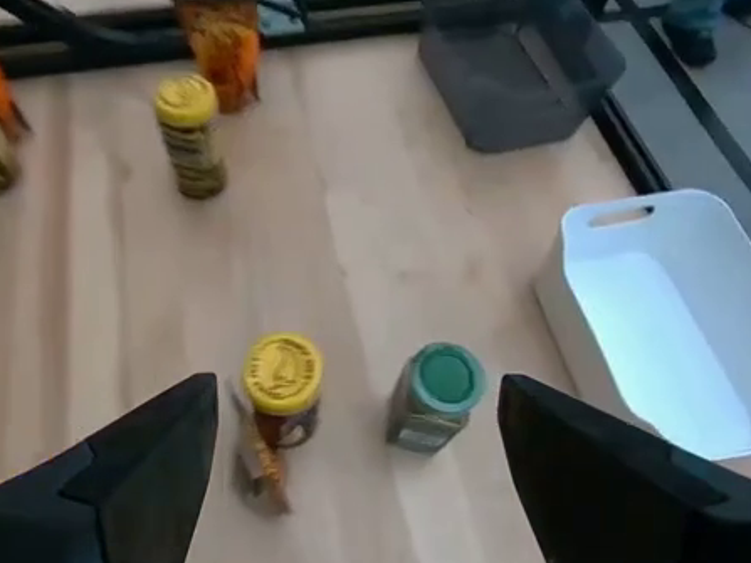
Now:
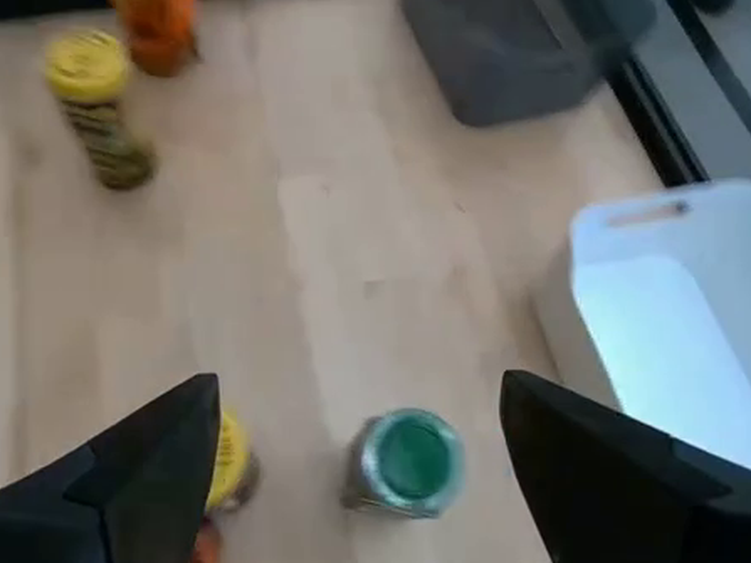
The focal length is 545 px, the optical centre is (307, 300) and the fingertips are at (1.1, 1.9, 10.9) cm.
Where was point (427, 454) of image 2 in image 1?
[457, 373]
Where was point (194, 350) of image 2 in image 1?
[261, 324]
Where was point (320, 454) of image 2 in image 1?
[364, 404]
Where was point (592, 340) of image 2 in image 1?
[583, 315]
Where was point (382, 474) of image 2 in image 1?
[424, 386]
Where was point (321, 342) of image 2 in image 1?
[364, 318]
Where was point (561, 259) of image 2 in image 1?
[555, 250]
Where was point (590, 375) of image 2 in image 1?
[583, 345]
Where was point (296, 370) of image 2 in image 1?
[344, 340]
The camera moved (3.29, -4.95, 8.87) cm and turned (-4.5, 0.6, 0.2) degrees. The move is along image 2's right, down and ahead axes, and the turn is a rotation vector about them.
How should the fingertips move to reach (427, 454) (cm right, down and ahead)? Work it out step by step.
In image 1: (457, 373)
Lens distortion: small
Without the rotation = (457, 373) rotated by (4.5, -0.6, -0.2) degrees = (450, 329)
Disparity in y = 329 - 454 = -125 px
Pixels from centre = 329 - 300 = 29 px
Depth = (focal length × move down - pixels from centre × move ahead) / disparity = (545 × (-4.95) - 29 × 8.87) / (-125) = (-2697.75 - 257.23) / (-125) = -2954.98 / (-125) = 23.6 cm
Right of the camera = (x - centre x) × depth / focal length = (427 - 307) × 23.6 / 545 = 5.2 cm
Down from the camera = (y - centre y) × depth / focal length = (454 - 300) × 23.6 / 545 = 6.7 cm
From the fingertips = (right, down, depth) - fingertips = (5.2, 6.7, 23.6) - (1.1, 1.9, 10.9) = (4.1, 4.8, 12.7) cm
Between the fingers? no
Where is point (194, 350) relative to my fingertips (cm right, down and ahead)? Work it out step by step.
In image 1: (261, 324)
Lens distortion: small
Without the rotation = (261, 324) rotated by (4.5, -0.6, -0.2) degrees = (255, 281)
Disparity in y = 281 - 350 = -69 px
Pixels from centre = 281 - 300 = -19 px
Depth = (focal length × move down - pixels from centre × move ahead) / disparity = (545 × (-4.95) - (-19) × 8.87) / (-69) = (-2697.75 - (-168.53)) / (-69) = -2529.22 / (-69) = 36.7 cm
Right of the camera = (x - centre x) × depth / focal length = (194 - 307) × 36.7 / 545 = -7.6 cm
Down from the camera = (y - centre y) × depth / focal length = (350 - 300) × 36.7 / 545 = 3.4 cm
From the fingertips = (right, down, depth) - fingertips = (-7.6, 3.4, 36.7) - (1.1, 1.9, 10.9) = (-8.7, 1.5, 25.8) cm
Between the fingers? no
